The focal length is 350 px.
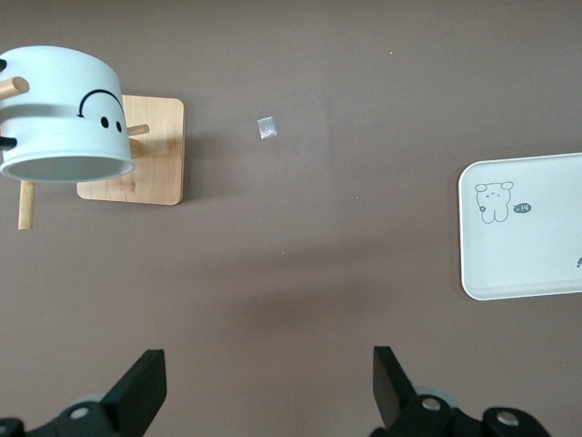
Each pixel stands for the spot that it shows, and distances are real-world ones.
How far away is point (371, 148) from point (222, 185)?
0.236m

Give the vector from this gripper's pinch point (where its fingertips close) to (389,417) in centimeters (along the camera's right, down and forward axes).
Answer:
(4.4, 0.6, -4.1)

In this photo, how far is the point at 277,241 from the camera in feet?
1.822

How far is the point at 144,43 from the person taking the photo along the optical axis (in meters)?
0.524

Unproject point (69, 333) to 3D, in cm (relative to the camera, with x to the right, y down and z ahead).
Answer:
(-36.9, 18.3, 57.5)

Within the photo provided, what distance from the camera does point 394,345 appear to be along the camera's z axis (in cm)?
57.2

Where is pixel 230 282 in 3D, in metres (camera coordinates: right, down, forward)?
(-0.101, 0.096, 0.563)

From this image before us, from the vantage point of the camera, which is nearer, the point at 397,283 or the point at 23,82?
the point at 23,82

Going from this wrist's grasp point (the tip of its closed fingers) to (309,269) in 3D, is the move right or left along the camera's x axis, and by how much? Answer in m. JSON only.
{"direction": "right", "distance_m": 0.035}

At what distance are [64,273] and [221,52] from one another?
429 mm

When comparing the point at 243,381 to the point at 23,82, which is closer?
the point at 23,82

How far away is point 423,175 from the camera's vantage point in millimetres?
543

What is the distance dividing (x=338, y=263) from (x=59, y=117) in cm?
41.3

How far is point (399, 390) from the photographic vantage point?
115 mm

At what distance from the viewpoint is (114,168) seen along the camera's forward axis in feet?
1.069

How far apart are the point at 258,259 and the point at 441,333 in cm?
32.0

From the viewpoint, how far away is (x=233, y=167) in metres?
0.543

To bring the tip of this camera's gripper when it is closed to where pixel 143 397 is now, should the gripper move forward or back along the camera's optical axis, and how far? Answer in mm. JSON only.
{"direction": "back", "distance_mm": 36}

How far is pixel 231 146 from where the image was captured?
54.0 cm

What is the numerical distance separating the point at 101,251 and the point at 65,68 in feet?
1.197

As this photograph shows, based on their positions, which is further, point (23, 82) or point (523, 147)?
point (523, 147)

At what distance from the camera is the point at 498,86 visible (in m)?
0.527

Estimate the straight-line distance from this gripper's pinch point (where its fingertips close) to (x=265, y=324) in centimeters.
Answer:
42.1

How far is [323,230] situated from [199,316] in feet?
0.797

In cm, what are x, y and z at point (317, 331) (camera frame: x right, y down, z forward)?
(3.9, 17.7, 57.1)
